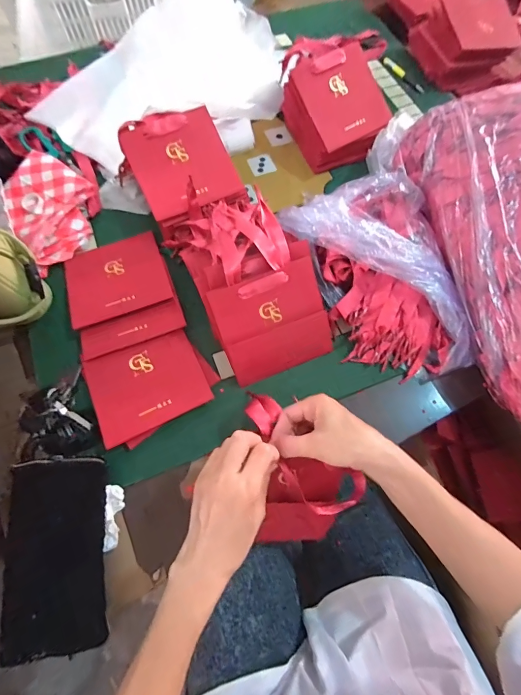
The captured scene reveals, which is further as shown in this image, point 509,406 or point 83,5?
point 83,5

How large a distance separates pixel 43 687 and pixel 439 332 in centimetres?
102.9

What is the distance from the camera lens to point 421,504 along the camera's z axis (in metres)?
0.360

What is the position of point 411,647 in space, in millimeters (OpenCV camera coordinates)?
(184, 363, 448)

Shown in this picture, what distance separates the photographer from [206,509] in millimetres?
323

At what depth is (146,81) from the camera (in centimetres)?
62.2

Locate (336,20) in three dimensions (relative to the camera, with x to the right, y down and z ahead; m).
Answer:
(0.177, -0.757, 0.787)

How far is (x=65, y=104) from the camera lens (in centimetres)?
60.1

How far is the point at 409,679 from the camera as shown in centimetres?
42.7

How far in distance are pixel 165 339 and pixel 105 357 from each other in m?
0.081

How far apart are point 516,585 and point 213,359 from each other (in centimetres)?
40.8

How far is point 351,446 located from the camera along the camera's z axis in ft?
1.170

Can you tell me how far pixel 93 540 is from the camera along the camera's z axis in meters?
0.412

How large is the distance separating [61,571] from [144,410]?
7.41 inches

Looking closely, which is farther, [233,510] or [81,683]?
[81,683]

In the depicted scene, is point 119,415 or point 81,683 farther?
point 81,683

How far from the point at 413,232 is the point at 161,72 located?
0.537 meters

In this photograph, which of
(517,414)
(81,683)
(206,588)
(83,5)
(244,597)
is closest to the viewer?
(206,588)

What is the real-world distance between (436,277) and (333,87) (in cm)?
36.4

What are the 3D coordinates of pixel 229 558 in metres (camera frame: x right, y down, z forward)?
(-0.026, 0.181, 0.317)

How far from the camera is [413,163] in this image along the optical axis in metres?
0.534

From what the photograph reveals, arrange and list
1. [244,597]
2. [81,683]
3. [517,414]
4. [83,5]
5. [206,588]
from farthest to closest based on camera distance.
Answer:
[83,5] → [81,683] → [244,597] → [517,414] → [206,588]

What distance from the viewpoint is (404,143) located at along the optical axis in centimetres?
53.6
